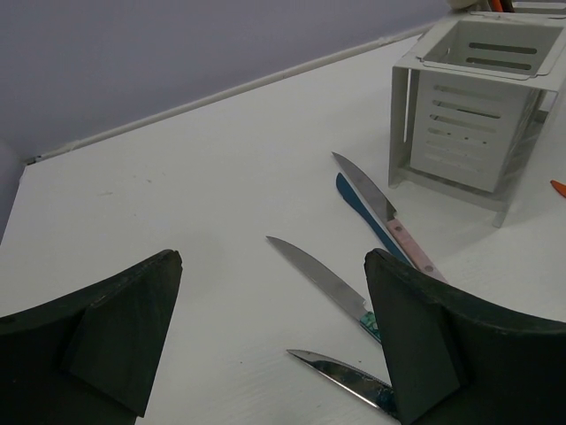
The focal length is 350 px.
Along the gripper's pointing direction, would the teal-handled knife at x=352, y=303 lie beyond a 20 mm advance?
Yep.
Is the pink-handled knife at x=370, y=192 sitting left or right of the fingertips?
Right.
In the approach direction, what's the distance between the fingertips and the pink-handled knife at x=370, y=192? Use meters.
0.157 m.
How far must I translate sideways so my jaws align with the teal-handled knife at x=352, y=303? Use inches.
Right by 2.3 in.
